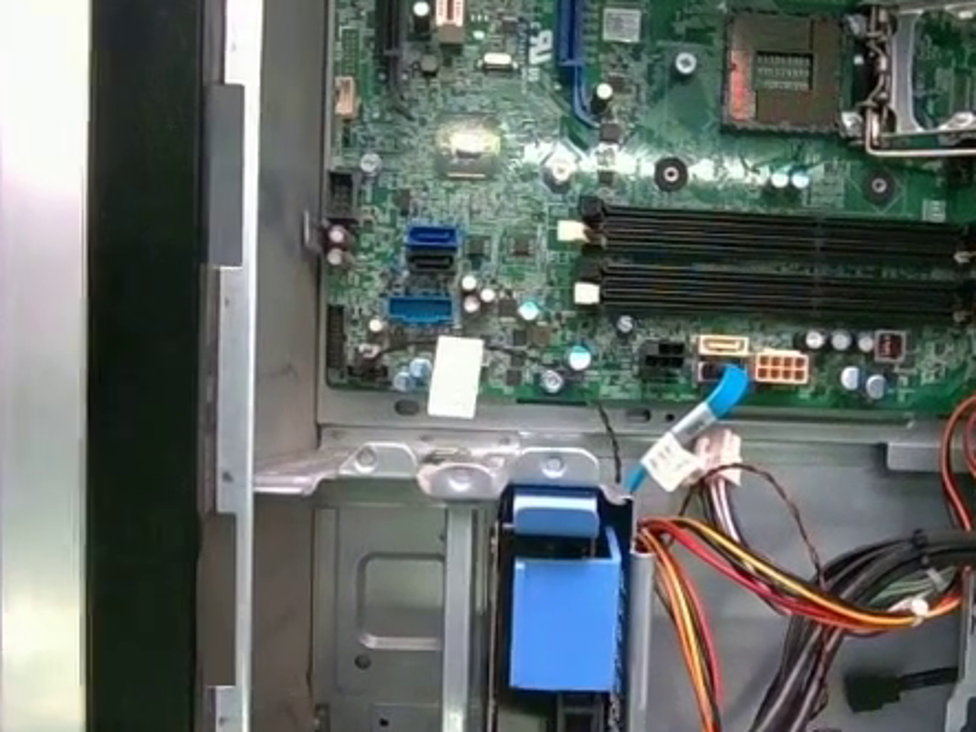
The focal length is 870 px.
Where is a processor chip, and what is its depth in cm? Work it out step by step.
Location: (783, 58)
Endpoints: (727, 70), (839, 75)
Span in the image = sqrt((839 - 727)^2 + (75 - 70)^2) = 112 px
True span: about 4.1 cm
Distance = focal length * true span / span in the image = 870 * 4.1 / 112 = 31.8 cm
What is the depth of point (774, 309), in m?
0.31
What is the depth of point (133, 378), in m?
0.15
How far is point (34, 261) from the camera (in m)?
0.32
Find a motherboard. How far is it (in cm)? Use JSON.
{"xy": [606, 173], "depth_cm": 31.1}
